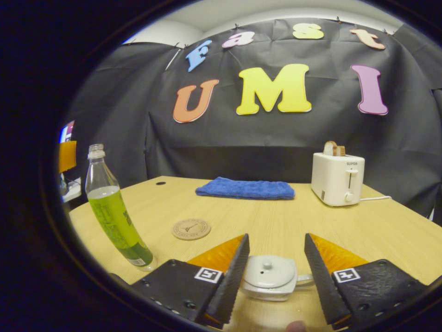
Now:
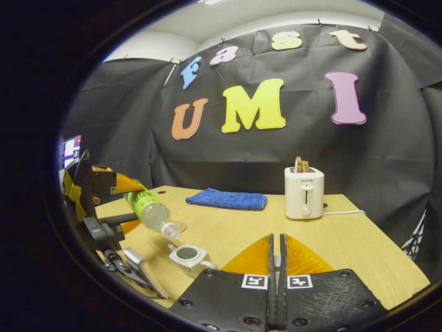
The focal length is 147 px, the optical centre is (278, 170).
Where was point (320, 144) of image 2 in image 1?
[347, 131]
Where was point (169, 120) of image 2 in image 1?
[171, 102]
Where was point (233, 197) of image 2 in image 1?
[255, 186]
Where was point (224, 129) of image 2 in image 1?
[239, 111]
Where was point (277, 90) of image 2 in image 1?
[302, 74]
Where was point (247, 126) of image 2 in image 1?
[267, 109]
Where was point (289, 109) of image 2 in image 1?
[315, 95]
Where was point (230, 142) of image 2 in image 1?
[245, 125]
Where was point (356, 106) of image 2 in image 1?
[380, 99]
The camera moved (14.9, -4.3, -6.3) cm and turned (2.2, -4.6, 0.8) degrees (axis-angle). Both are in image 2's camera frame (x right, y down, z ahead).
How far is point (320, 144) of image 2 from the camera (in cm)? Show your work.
Same point in image 1: (347, 131)
Lens distortion: too large to triangulate
Estimated depth ≈ 59.9 cm
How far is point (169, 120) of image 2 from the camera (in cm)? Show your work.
Same point in image 1: (171, 102)
Lens distortion: too large to triangulate
Estimated depth ≈ 79.0 cm
